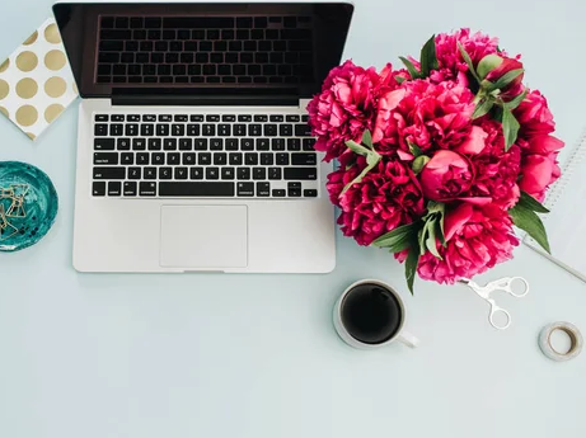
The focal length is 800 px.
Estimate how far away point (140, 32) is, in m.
0.958
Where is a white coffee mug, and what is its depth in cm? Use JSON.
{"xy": [393, 337], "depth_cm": 89.4}
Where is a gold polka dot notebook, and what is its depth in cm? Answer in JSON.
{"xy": [33, 81], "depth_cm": 99.3}
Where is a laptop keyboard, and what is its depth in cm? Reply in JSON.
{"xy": [204, 156], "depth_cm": 95.8}
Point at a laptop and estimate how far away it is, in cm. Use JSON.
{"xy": [201, 133], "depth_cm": 96.3}
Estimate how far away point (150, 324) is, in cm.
94.8
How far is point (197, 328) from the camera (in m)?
0.947
